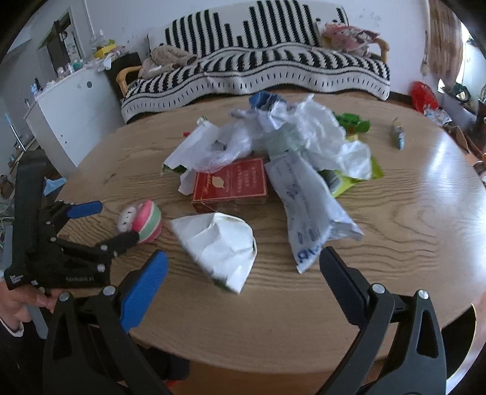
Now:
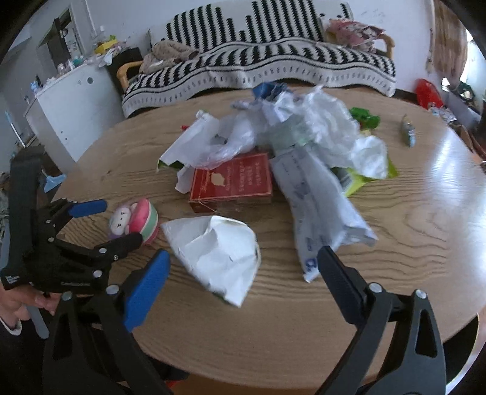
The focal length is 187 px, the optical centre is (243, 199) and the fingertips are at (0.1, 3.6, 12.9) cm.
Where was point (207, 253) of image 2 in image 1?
[211, 244]
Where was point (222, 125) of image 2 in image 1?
[222, 132]
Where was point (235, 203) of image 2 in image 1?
[234, 203]
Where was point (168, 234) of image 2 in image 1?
[176, 229]
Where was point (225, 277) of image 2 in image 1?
[227, 265]
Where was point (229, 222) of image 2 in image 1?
[230, 219]
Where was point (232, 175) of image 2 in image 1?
[231, 178]
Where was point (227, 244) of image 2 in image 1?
[228, 237]
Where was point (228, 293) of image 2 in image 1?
[229, 279]
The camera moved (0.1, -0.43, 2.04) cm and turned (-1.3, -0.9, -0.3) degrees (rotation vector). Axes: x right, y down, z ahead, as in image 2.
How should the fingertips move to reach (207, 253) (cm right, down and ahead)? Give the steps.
Same point in image 1: (211, 244)
Lens distortion: small
Corrected for the turn = (211, 244) rotated by (1.3, 0.9, 0.3) degrees = (214, 239)
Parallax in y = 239 - 253 = -14 px
Pixels from centre = 239 - 199 = 40 px
Depth = (focal length * move down - pixels from centre * move ahead) / parallax = (187 * (-0.43) - 40 * 2.04) / (-14) = (-80.41 - 81.6) / (-14) = -162.01 / (-14) = 11.6 cm
Right of the camera: about -2.3 cm
Down from the camera: about 3.5 cm
From the fingertips = (right, down, depth) - fingertips = (-2.3, 3.5, 11.6) - (0.1, 3.6, 12.9) = (-2.4, -0.1, -1.3) cm
Between the fingers? maybe
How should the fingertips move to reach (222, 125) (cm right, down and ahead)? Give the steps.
Same point in image 1: (222, 132)
Lens distortion: small
Corrected for the turn = (222, 132) rotated by (1.3, 0.9, 0.3) degrees = (225, 127)
Parallax in x = 225 - 222 = 3 px, too small to triangulate
Depth: about 20.9 cm
Right of the camera: about -2.5 cm
Down from the camera: about -8.8 cm
From the fingertips = (right, down, depth) - fingertips = (-2.5, -8.8, 20.9) - (0.1, 3.6, 12.9) = (-2.6, -12.4, 8.0) cm
Between the fingers? no
